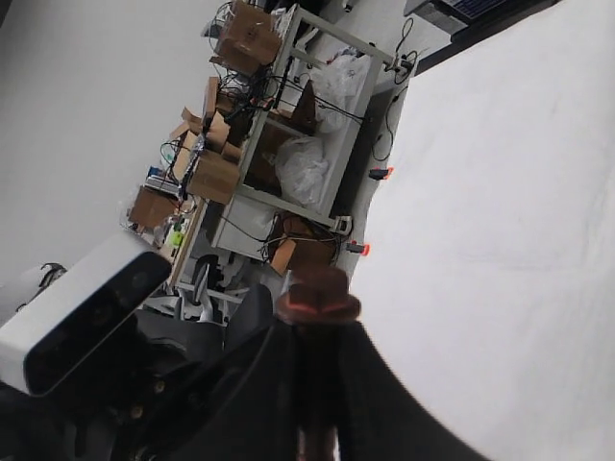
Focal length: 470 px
1. is the point at (532, 62) closer than 0.4 meters to the camera
a. Yes b. No
b
2. how far the point at (99, 186) from the point at (532, 62)
a. 6.94 meters b. 3.97 meters c. 12.15 meters d. 2.27 meters
b
3. Looking at this photo, is the point at (346, 24) or the point at (501, 208) farther from where the picture was taken?
a. the point at (501, 208) b. the point at (346, 24)
b
4. Is the point at (540, 103) nearer to the camera than the point at (402, 50), or the other way round?
a. the point at (402, 50) b. the point at (540, 103)
b
5. Please tell me the depth of the point at (10, 103) as seen from the camera.
a. 1.81 meters b. 3.80 meters
b
6. Depth to the point at (99, 186), please.
a. 2.63 meters b. 3.94 meters
b
7. In the actual world, the point at (402, 50) is how far from the point at (10, 103)?
a. 4.71 meters b. 3.12 meters
b
8. How much distance lies between the point at (501, 208) and the point at (540, 103), point to point?
a. 0.17 meters b. 0.12 meters
b
